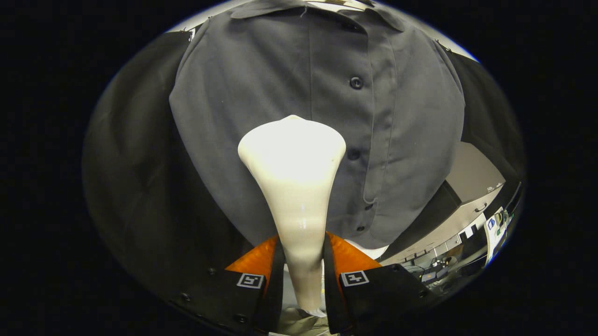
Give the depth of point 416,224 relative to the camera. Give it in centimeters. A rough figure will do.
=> Approx. 34 centimeters.
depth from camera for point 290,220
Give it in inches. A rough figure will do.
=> Approx. 5 inches.
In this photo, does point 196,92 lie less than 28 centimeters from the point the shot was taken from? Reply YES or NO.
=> YES.
